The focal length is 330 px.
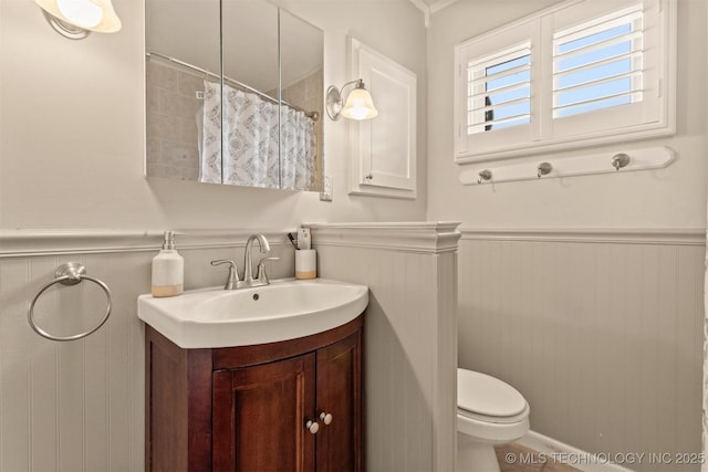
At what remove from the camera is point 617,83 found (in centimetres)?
147

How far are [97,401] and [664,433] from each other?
6.91 ft

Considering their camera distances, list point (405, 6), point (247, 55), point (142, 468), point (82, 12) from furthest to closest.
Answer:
point (405, 6) → point (247, 55) → point (142, 468) → point (82, 12)

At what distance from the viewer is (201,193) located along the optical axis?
1.20 m

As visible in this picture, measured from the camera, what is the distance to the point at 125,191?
1.03m

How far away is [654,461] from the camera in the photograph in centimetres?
140

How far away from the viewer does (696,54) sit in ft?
4.35

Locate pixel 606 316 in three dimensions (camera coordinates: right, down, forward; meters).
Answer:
(1.14, 0.36, 1.51)

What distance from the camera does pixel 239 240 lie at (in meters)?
1.28

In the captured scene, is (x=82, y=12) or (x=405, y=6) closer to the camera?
(x=82, y=12)

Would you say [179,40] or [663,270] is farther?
[663,270]

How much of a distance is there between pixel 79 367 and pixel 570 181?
2.03m

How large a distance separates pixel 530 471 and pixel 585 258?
1.02 m

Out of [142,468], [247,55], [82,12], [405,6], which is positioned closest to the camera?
[82,12]

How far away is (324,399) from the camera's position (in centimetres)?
97

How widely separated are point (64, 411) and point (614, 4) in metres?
2.54

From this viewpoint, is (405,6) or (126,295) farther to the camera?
(405,6)

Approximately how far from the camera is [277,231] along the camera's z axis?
1.40 metres

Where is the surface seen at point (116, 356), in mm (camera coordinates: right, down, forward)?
(-727, 370, 1023)

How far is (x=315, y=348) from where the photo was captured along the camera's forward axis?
924 mm

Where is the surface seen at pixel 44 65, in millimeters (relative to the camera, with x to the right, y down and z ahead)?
(-832, -458, 898)

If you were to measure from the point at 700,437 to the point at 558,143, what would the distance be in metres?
1.33

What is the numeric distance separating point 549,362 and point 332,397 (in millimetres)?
1240
